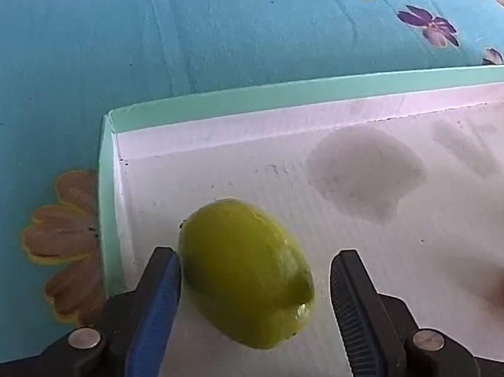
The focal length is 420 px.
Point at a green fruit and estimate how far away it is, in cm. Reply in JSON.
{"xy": [245, 272], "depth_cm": 10.7}
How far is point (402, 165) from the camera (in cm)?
19.7
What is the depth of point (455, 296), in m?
0.16
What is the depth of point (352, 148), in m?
0.20
